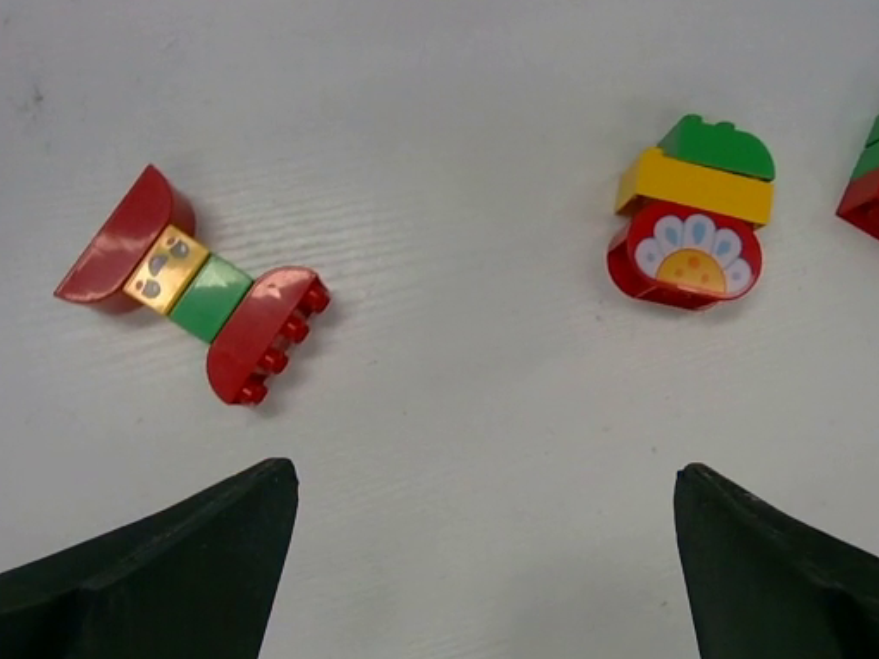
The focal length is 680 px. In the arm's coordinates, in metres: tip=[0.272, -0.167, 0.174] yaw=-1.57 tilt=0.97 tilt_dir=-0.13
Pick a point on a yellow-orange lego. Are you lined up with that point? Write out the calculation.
Yellow-orange lego: at (655, 176)
Going straight down, the gripper lands at: (431, 461)
Error right in the picture: about 0.093 m
Error up in the picture: about 0.123 m
Picture right, in the arm's axes = (cos(yaw), sin(yaw)) = (cos(-1.57), sin(-1.57)) = (0.001, -1.000)
Picture up, in the arm's axes = (-sin(yaw), cos(yaw)) = (1.000, 0.001)
Move = error right * picture right + error up * picture up = 0.093 * (0.001, -1.000) + 0.123 * (1.000, 0.001) = (0.123, -0.093) m
Target = tip + move = (0.272, -0.167) + (0.123, -0.093) = (0.395, -0.260) m
Length of the move = sqrt(0.123^2 + (-0.093)^2) = 0.154 m
Lined up (within 0.02 m)? 0.154 >= 0.02, so no
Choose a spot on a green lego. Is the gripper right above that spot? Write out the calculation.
Green lego: at (709, 145)
Going straight down, the gripper lands at: (431, 461)
Error right in the picture: about 0.118 m
Error up in the picture: about 0.139 m
Picture right, in the arm's axes = (cos(yaw), sin(yaw)) = (cos(-1.57), sin(-1.57)) = (0.001, -1.000)
Picture up, in the arm's axes = (-sin(yaw), cos(yaw)) = (1.000, 0.001)
Move = error right * picture right + error up * picture up = 0.118 * (0.001, -1.000) + 0.139 * (1.000, 0.001) = (0.139, -0.118) m
Target = tip + move = (0.272, -0.167) + (0.139, -0.118) = (0.411, -0.285) m
Length of the move = sqrt(0.139^2 + (-0.118)^2) = 0.182 m
Lined up (within 0.02 m)? 0.182 >= 0.02, so no
